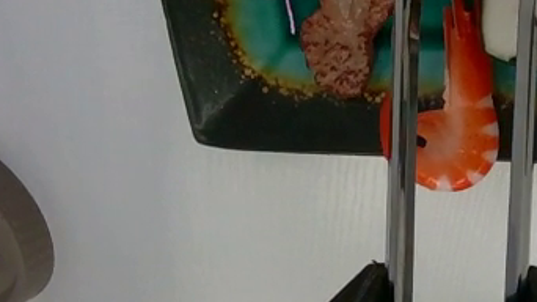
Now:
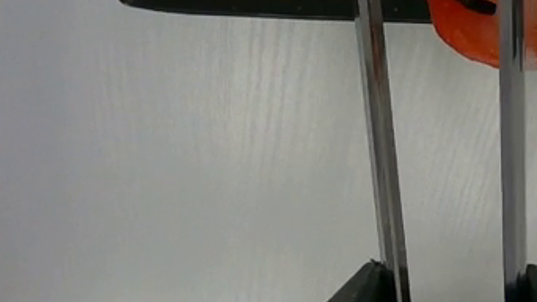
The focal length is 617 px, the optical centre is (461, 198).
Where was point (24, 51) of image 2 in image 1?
[141, 165]
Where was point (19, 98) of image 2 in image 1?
[137, 196]
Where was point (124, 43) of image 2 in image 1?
[206, 160]
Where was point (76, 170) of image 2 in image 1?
[172, 248]
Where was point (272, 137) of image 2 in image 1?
[307, 229]
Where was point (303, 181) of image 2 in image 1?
[331, 262]
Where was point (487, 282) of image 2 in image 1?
out of view
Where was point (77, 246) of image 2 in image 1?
out of view
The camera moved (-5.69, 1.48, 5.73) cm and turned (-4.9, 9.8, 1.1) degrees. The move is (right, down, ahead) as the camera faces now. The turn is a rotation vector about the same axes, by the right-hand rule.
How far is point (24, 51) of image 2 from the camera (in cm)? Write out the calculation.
Same point in image 1: (141, 165)
Lens distortion: too large to triangulate
Depth by eye ≈ 22.2 cm
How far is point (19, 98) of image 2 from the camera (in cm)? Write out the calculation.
Same point in image 1: (137, 196)
Lens distortion: too large to triangulate
Depth by eye ≈ 23.2 cm
